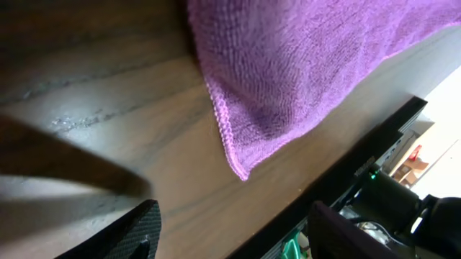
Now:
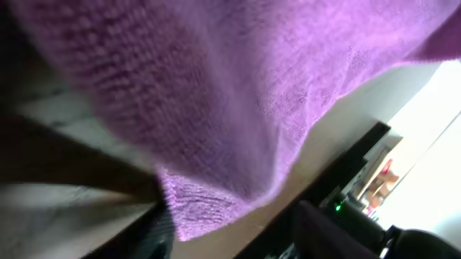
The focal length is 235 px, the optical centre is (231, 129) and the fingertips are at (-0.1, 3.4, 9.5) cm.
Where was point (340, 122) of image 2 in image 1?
[378, 90]
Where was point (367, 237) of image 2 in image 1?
[402, 204]
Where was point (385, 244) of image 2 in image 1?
[419, 214]
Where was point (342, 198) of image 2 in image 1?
[377, 168]
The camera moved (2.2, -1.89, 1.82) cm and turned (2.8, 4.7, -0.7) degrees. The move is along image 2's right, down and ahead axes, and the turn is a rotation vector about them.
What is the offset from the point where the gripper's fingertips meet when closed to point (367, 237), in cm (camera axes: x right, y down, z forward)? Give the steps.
In image 1: (402, 204)
Lens distortion: small
With the camera's turn undone = (402, 204) rotated by (-2.8, -4.7, 0.7) degrees = (376, 214)
Disparity in y = 214 - 237 = -23 px
Pixels from centre = 214 - 129 = 85 px
Depth = (focal length * move down - pixels from centre * move ahead) / disparity = (235 * (-1.89) - 85 * 1.82) / (-23) = (-444.15 - 154.7) / (-23) = -598.85 / (-23) = 26.0 cm
Right of the camera ≈ 15.2 cm
Down from the camera ≈ 12.1 cm
From the fingertips = (right, down, depth) - fingertips = (15.2, 12.1, 26.0) - (-0.1, 3.4, 9.5) = (15.3, 8.7, 16.5) cm
Between the fingers? no
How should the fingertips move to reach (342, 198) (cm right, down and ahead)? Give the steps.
In image 1: (377, 168)
Lens distortion: small
With the camera's turn undone = (377, 168) rotated by (-2.8, -4.7, 0.7) degrees = (352, 179)
Disparity in y = 179 - 198 = -19 px
Pixels from centre = 179 - 129 = 50 px
Depth = (focal length * move down - pixels from centre * move ahead) / disparity = (235 * (-1.89) - 50 * 1.82) / (-19) = (-444.15 - 91) / (-19) = -535.15 / (-19) = 28.2 cm
Right of the camera = (x - centre x) * depth / focal length = (342 - 231) * 28.2 / 235 = 13.3 cm
Down from the camera = (y - centre y) * depth / focal length = (198 - 129) * 28.2 / 235 = 8.3 cm
From the fingertips = (right, down, depth) - fingertips = (13.3, 8.3, 28.2) - (-0.1, 3.4, 9.5) = (13.4, 4.9, 18.7) cm
Between the fingers? no
